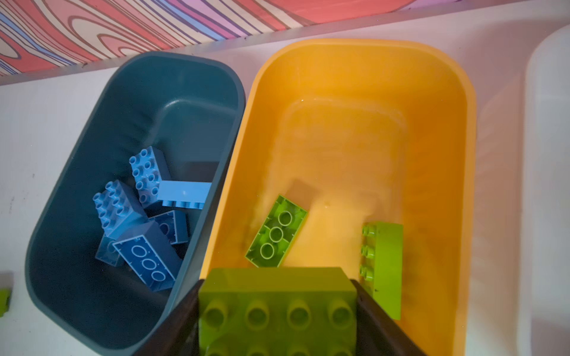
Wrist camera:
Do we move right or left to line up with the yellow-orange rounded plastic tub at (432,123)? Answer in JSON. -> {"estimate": "right"}
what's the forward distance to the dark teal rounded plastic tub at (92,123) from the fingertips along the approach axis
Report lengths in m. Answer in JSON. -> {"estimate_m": 0.149}
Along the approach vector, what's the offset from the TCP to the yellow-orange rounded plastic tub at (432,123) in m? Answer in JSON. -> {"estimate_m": 0.106}
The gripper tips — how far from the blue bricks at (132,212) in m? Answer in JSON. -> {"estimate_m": 0.173}
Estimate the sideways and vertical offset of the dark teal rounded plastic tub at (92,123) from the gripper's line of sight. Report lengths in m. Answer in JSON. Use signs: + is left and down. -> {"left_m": 0.185, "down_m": -0.041}
